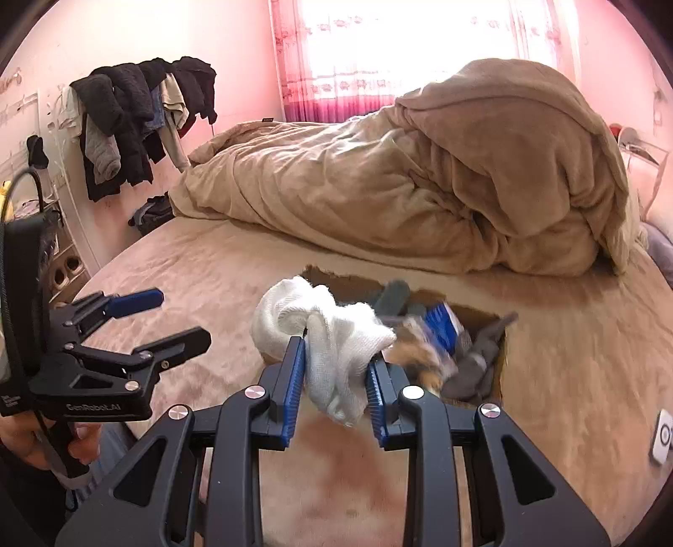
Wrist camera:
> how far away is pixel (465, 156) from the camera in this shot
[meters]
roughly 0.30 m
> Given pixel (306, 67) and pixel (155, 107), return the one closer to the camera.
pixel (155, 107)
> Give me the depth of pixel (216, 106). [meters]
roughly 1.80 m
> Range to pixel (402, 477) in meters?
roughly 0.18 m
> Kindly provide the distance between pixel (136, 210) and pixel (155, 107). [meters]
roughly 0.77 m
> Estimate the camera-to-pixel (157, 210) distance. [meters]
roughly 1.36 m
